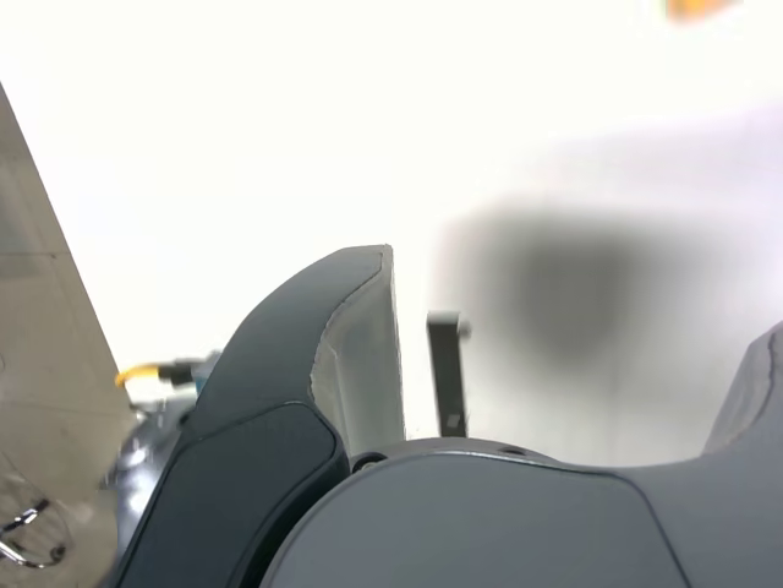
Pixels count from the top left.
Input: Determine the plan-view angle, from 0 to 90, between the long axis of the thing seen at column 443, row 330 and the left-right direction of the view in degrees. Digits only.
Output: 82
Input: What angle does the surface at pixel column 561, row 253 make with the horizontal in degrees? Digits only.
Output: 0
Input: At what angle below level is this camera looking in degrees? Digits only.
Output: 60
